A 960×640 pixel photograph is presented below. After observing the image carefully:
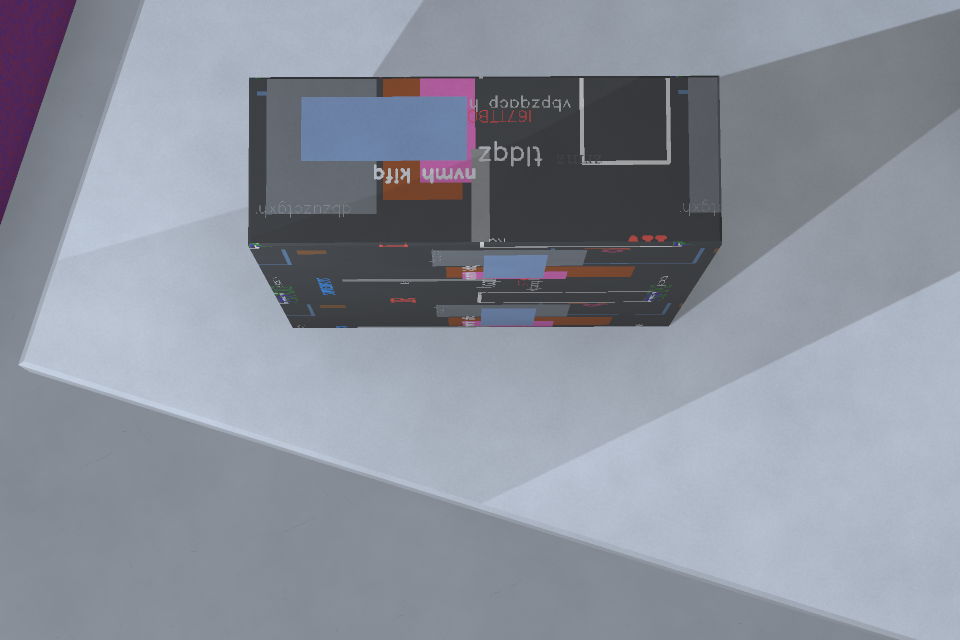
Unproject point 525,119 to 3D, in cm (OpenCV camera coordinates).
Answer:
(1.4, -6.3, 80.7)

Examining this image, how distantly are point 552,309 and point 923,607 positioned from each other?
0.626 ft

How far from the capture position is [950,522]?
1.00 meters

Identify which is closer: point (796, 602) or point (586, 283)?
point (586, 283)

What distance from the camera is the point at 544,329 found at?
1014 mm

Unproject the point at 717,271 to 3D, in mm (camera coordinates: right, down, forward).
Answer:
(94, -19, 1017)

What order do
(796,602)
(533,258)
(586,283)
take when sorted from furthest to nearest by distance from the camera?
(796,602), (586,283), (533,258)

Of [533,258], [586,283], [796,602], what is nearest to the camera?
[533,258]

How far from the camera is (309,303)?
0.94 m

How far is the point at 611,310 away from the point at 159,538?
3.140 ft

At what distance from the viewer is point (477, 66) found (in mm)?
1027

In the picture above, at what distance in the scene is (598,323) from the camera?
1003mm

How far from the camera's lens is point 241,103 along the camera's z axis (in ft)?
3.36

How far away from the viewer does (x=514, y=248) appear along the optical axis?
2.659 ft

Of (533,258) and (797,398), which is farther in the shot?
(797,398)

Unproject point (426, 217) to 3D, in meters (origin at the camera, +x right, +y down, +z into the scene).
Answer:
(-0.017, -0.032, 0.803)

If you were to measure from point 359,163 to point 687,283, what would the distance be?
0.14 metres

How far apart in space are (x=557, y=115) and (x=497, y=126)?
0.02m

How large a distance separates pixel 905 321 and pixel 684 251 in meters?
0.22

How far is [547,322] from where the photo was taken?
39.33 inches

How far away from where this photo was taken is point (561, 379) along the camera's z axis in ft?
3.32

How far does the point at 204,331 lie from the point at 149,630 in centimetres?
88.0
